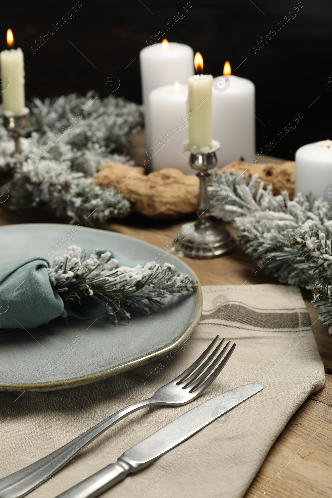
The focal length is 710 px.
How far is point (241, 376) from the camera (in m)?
0.66
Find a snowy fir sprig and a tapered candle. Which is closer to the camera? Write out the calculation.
Snowy fir sprig: pixel (116, 282), depth ≈ 68.4 cm
Tapered candle: pixel (200, 112), depth ≈ 80.2 cm
Compare the depths: 68.4 < 80.2
Closer to the camera: snowy fir sprig
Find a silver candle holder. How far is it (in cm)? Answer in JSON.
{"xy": [204, 225], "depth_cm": 87.0}
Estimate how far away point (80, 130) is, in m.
1.10
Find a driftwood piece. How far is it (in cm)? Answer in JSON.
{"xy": [181, 186], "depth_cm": 92.5}
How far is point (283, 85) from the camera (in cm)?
133.5
